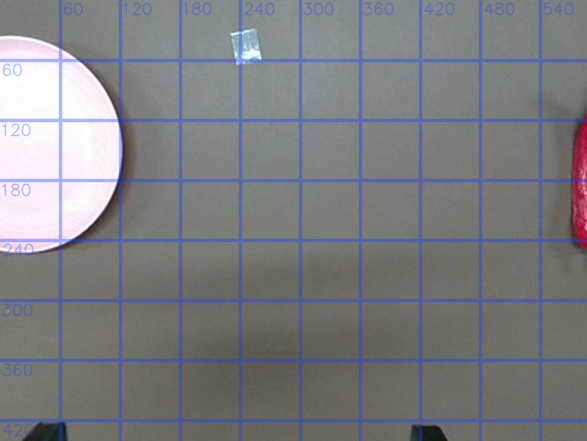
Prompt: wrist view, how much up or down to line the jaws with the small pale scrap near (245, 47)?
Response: 18.8 cm up

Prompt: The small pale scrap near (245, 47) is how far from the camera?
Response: 53.7 cm

